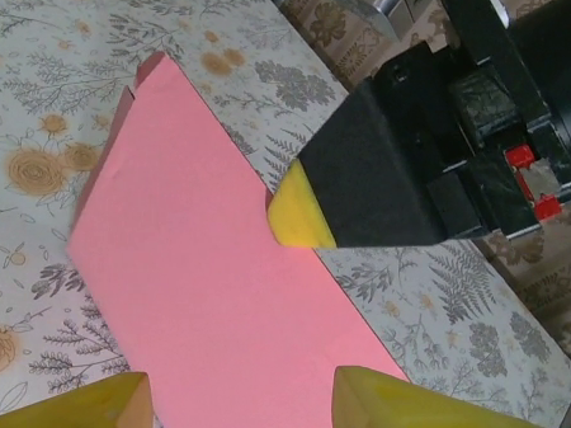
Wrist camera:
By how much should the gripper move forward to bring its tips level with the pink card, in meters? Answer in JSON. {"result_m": 0.12}
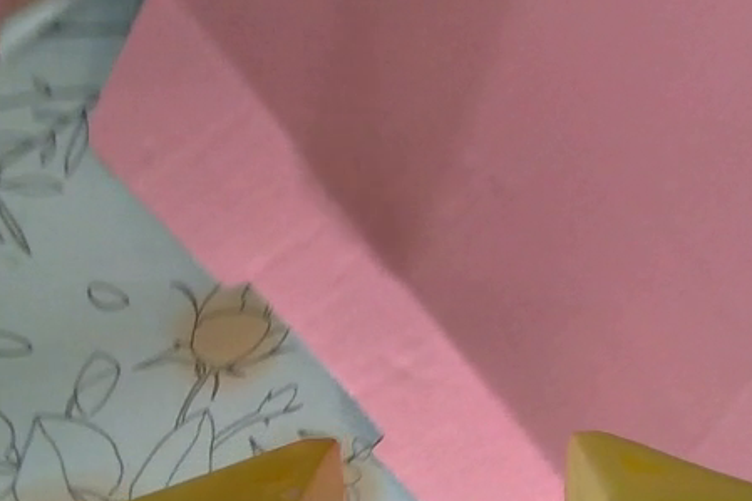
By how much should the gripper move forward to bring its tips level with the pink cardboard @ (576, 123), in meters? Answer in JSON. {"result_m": 0.07}
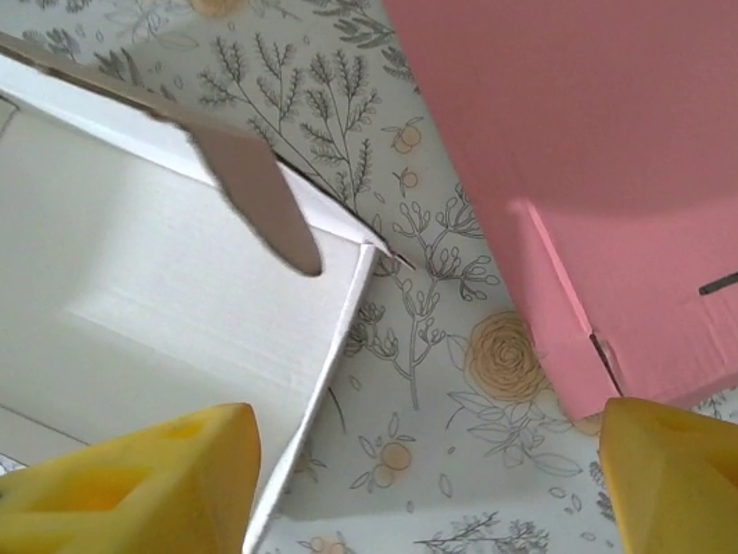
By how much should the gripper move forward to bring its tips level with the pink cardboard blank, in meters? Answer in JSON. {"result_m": 0.16}
